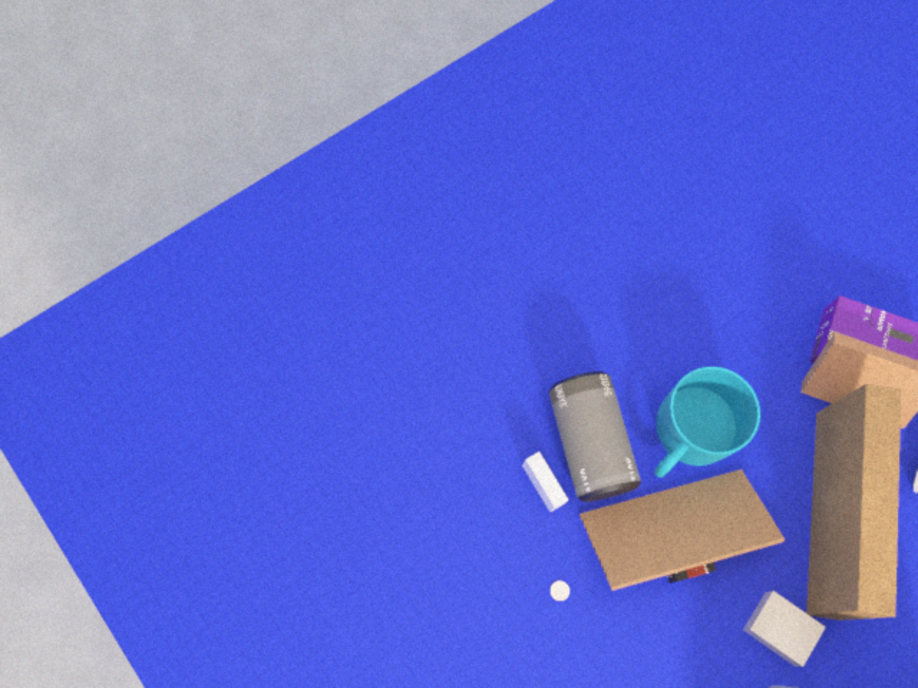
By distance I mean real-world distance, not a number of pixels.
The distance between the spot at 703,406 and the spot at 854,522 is 19.9 centimetres.
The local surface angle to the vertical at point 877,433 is 90°.
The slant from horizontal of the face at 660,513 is 31°.
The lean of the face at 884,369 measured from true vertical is 31°.
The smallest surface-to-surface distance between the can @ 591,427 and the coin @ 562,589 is 8.3 centimetres.
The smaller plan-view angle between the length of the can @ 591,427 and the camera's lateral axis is 77°.
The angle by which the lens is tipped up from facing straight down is 17°.
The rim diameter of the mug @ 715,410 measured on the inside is 8.5 centimetres.
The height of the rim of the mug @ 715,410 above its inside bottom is 6.8 centimetres.
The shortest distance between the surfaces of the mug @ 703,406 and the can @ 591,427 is 1.7 centimetres.
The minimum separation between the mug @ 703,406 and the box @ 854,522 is 8.3 centimetres.
